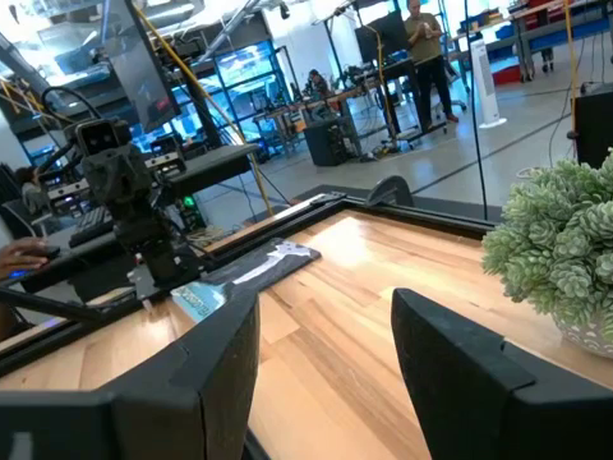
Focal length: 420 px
Q1. Along the viewing direction, how far away is the spot at pixel (342, 123)? No need to be exact. Say it as you would aloud.
A1. Four hundred fifty-six centimetres

Q2. Distance from the spot at pixel (383, 84) to the spot at pixel (342, 123)? No need to be exact. Say it as you would aloud.
A2. Sixty-three centimetres

Q3. Please estimate how far the spot at pixel (207, 19) lies from the spot at pixel (506, 106). No need to be exact. Say it as you would aloud.
A3. Three hundred fifty-two centimetres

Q4. Can you estimate how far the spot at pixel (287, 111) is from the spot at pixel (593, 368)? No need to be exact. Say it as you would aloud.
A4. Four hundred ninety-seven centimetres

Q5. Which of the spot at pixel (506, 106) and the spot at pixel (593, 368) is the camera farther from?
A5. The spot at pixel (506, 106)

Q6. Compared to the spot at pixel (418, 256), how much farther from the lens is the spot at pixel (383, 84)? No need to be exact. Say it as you would aloud.
A6. Three hundred fifty-six centimetres

Q7. the depth at the spot at pixel (207, 19)? No need to be exact. Say it as you would aloud.
A7. Four hundred seventy-nine centimetres

Q8. Let me know whether the spot at pixel (287, 111) is farther from the camera than 370 centimetres.
A8. Yes

